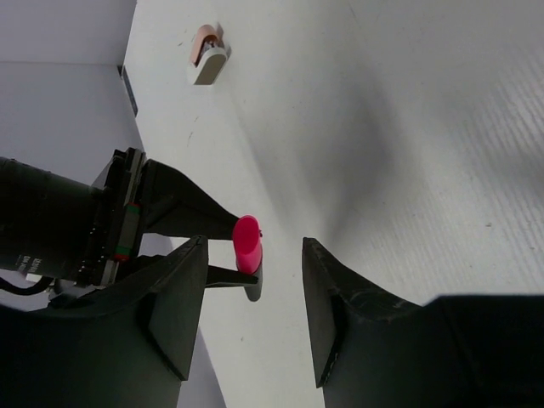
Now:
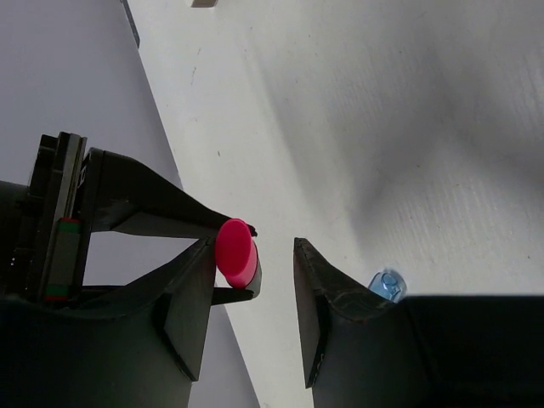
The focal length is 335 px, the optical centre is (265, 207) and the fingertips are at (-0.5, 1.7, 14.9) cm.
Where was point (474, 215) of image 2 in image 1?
[429, 237]
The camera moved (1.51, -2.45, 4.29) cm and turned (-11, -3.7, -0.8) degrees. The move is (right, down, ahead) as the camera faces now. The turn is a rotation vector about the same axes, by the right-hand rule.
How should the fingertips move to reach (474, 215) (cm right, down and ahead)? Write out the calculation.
In image 1: (429, 237)
Lens distortion: small
With the camera's turn undone = (429, 237) rotated by (11, 3.7, 0.8) degrees = (457, 175)
Shift in y = 175 - 215 = -40 px
Pixels from centre = 175 - 207 = -32 px
Depth = (focal length * move down - pixels from centre * move ahead) / shift = (335 * (-2.45) - (-32) * 4.29) / (-40) = (-820.75 - (-137.28)) / (-40) = -683.47 / (-40) = 17.1 cm
Right of the camera = (x - centre x) * depth / focal length = (474 - 265) * 17.1 / 335 = 10.7 cm
Down from the camera = (y - centre y) * depth / focal length = (215 - 207) * 17.1 / 335 = 0.4 cm
Offset = (right, down, depth) - fingertips = (10.7, 0.4, 17.1) - (-0.5, 1.7, 14.9) = (11.2, -1.3, 2.2) cm
Would the fingertips close on that exact spot? no
